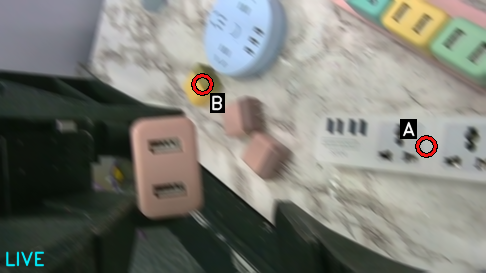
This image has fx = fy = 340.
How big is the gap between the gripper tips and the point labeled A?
8.2 inches

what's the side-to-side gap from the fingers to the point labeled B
0.7 inches to the left

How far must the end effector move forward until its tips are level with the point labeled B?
11.4 inches

